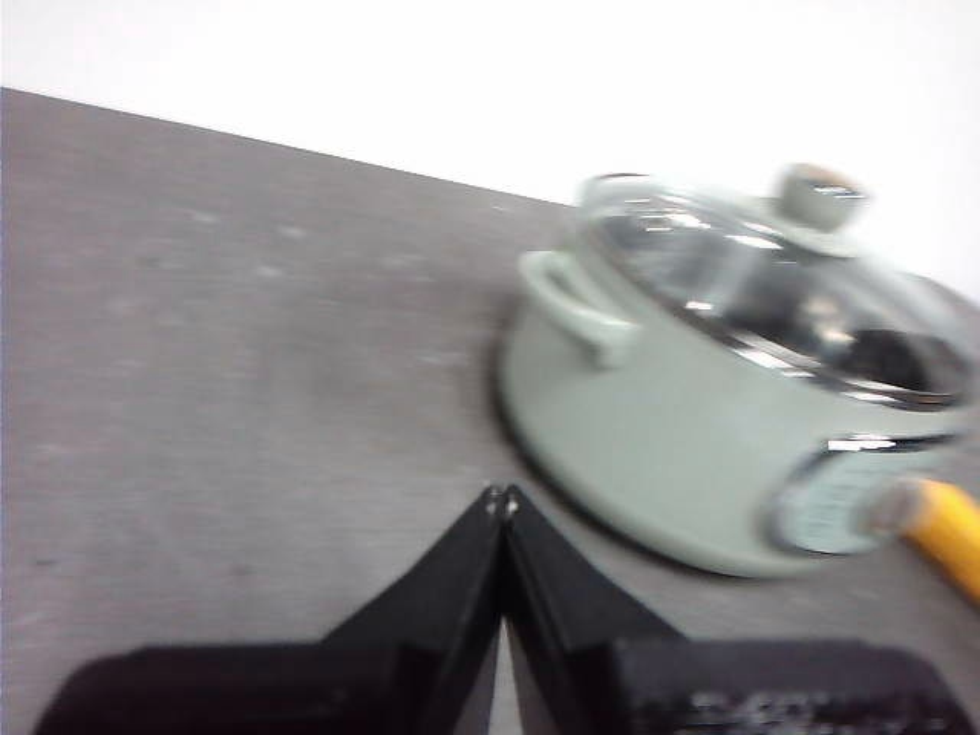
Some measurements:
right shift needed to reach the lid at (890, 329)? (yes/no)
Yes.
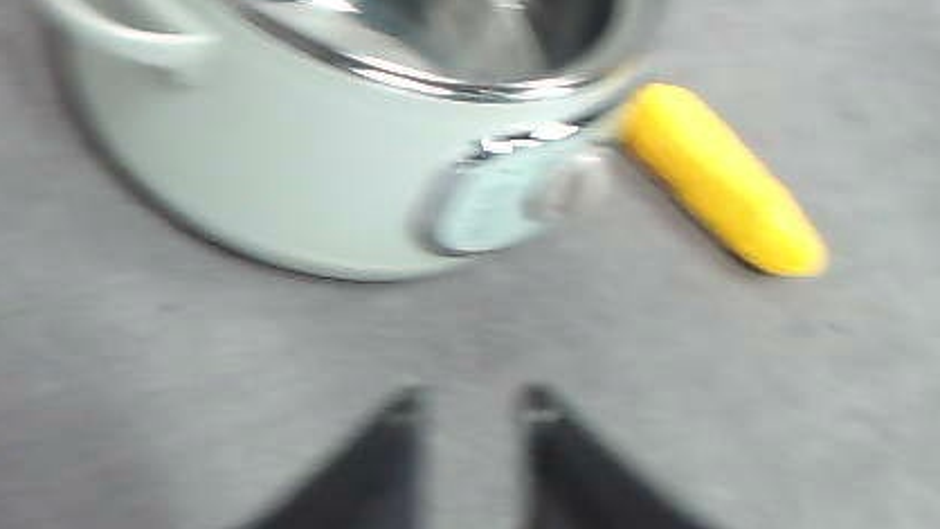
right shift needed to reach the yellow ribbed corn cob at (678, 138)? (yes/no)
Yes.
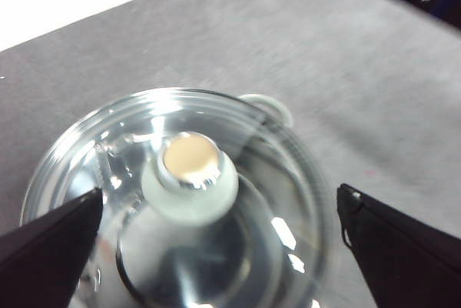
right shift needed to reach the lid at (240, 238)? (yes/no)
Yes.
